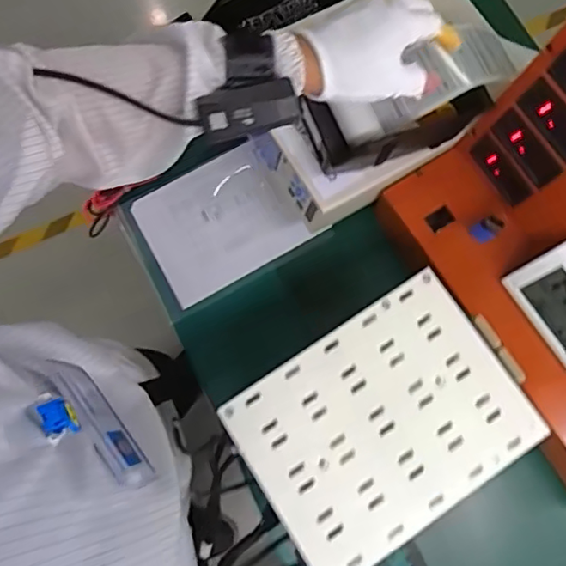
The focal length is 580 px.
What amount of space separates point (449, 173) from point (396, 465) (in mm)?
322

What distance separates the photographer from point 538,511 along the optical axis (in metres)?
0.662

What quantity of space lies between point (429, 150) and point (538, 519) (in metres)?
0.413

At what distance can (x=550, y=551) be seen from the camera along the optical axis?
653 millimetres

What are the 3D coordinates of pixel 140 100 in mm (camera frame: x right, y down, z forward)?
(-100, -129, 393)

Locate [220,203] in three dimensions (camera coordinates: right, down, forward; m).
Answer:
(-0.080, -0.102, 0.728)

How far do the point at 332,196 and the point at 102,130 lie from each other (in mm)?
269

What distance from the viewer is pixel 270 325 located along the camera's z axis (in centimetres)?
69.4

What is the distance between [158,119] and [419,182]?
1.160 feet

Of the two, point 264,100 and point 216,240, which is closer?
point 264,100

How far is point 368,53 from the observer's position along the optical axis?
0.435 m

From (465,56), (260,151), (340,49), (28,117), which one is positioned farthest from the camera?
(260,151)

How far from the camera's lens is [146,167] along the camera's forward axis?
0.445 meters

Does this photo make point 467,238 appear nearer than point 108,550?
No

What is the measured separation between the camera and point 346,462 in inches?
20.56

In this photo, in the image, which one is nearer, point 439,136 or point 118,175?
point 118,175

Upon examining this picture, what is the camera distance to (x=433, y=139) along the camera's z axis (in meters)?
0.610

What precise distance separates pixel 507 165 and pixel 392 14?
0.249m

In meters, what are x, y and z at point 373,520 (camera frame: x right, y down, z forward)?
(0.075, 0.198, 0.514)

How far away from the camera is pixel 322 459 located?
0.522m

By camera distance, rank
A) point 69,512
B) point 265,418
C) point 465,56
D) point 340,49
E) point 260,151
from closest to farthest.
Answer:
point 69,512, point 340,49, point 265,418, point 465,56, point 260,151

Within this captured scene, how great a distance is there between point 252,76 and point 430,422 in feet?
1.096

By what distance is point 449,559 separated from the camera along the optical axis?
66.3cm
